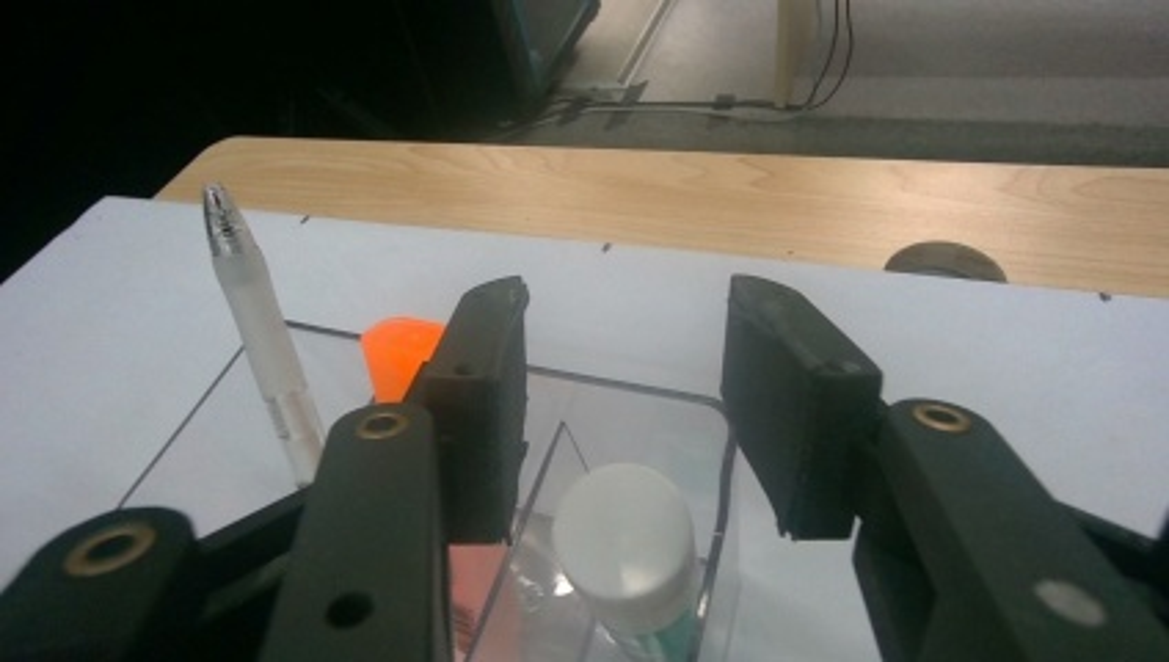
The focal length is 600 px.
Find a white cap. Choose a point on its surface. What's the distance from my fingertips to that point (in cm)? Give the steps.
Where the fingertips would meet: pixel (631, 365), depth ≈ 11.2 cm
White cap: pixel (627, 539), depth ≈ 10.7 cm
Forward = object depth - fingertip depth = 10.7 - 11.2 = -0.5 cm
Right of the fingertips ≈ -0.1 cm
Down from the fingertips ≈ 3.1 cm
Total distance = √(forward² + right² + down²) = √((-0.5)² + (-0.1)² + 3.1²) = 3.1 cm
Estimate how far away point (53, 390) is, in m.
0.323
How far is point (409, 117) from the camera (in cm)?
136.7
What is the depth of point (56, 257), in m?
0.407
